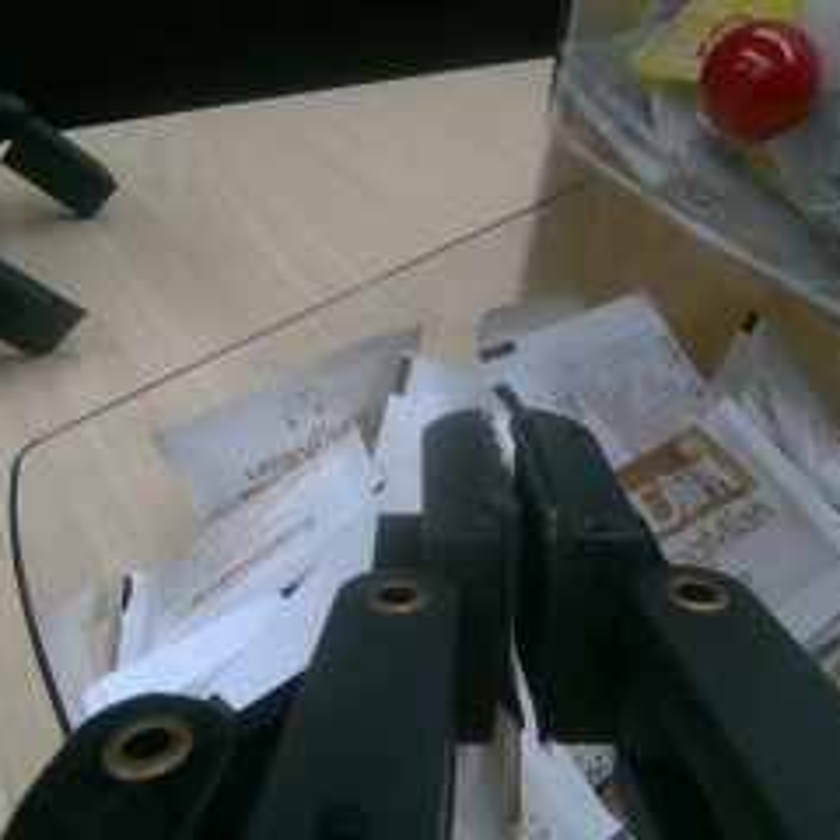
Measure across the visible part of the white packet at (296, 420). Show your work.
Real size ≈ 5.6 cm
Opposite edges: (179, 478), (392, 373)
Apparent size = √((392 - 179)² + (478 - 373)²) = 237 px
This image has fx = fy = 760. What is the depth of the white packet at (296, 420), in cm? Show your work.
Distance from the camera = focal length · real size / apparent size = 760 · 5.6 / 237 = 18.0 cm
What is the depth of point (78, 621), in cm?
18.3
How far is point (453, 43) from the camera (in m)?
0.53
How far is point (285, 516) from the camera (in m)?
0.17
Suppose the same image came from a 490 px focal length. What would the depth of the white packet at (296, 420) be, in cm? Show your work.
Distance from the camera = focal length · real size / apparent size = 490 · 5.6 / 237 = 11.6 cm
